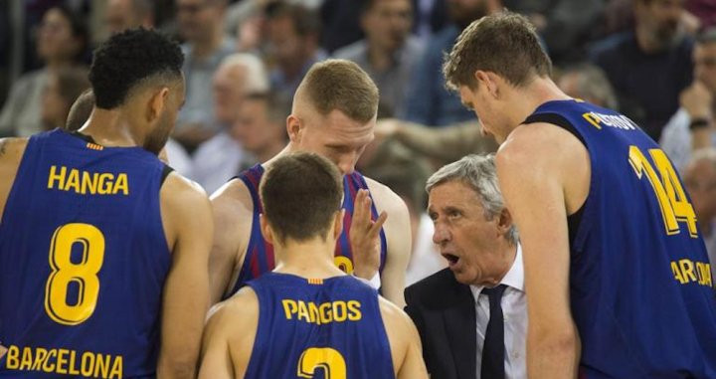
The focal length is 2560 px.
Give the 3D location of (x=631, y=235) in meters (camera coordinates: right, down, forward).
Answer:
(0.92, 0.15, 8.58)

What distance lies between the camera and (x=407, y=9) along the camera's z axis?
69.6 ft

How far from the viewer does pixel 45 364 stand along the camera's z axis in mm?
8687

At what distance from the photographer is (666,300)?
28.2ft

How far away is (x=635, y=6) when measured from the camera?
19875 mm

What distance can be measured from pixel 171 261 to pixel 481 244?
1572 millimetres

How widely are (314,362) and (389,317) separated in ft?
1.34

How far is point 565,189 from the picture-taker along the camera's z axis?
860cm

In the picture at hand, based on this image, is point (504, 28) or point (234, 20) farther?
point (234, 20)

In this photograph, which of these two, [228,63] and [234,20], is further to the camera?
[234,20]

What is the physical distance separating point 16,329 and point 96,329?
0.29 m

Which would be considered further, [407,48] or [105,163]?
[407,48]

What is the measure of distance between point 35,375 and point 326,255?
3.52 feet

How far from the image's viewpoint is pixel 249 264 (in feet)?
31.3

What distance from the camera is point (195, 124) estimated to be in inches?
825

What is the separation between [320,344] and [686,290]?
1302 millimetres

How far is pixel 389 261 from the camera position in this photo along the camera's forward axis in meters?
10.5

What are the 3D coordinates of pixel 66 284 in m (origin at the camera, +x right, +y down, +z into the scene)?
(-0.99, 0.32, 8.72)

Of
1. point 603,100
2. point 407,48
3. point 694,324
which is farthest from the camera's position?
point 407,48

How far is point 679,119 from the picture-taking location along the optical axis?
1866cm

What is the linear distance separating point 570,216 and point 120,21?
48.8ft

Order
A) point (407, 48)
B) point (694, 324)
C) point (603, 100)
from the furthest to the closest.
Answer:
point (407, 48) > point (603, 100) > point (694, 324)

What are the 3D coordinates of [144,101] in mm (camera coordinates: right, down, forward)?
(-755, -310, 9070)
